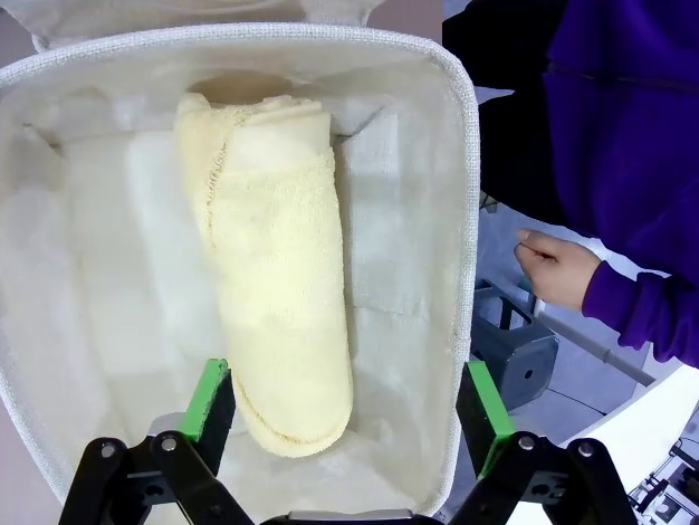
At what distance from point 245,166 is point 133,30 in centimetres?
13.2

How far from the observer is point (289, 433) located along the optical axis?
24.1cm

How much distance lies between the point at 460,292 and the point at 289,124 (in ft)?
0.385

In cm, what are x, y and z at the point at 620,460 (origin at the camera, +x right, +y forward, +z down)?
(65.7, 73.9, 47.8)

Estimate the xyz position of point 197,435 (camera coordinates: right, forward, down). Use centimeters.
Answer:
(-4.1, 9.8, 4.6)

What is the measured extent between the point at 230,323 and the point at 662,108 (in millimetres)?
377

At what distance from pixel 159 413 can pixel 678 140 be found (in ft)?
1.577

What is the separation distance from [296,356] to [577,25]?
16.18 inches

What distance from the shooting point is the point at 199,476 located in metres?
0.080

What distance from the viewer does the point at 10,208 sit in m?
0.140

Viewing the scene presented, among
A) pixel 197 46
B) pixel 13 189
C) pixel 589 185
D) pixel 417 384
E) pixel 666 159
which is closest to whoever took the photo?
pixel 197 46

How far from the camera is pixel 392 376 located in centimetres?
26.7

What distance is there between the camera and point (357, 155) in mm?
251

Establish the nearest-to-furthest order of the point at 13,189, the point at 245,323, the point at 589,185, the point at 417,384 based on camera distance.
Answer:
the point at 13,189
the point at 245,323
the point at 417,384
the point at 589,185

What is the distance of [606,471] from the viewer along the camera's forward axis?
75mm

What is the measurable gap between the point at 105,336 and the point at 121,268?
0.050 meters

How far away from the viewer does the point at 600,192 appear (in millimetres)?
367

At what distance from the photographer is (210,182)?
0.569 ft

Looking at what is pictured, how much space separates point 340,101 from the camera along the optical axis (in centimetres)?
22.2

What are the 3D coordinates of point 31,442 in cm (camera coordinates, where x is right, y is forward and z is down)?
(-13.6, 12.1, 7.6)

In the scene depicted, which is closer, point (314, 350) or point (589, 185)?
point (314, 350)

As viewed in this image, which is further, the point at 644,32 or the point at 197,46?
the point at 644,32

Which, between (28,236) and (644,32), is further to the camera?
(644,32)
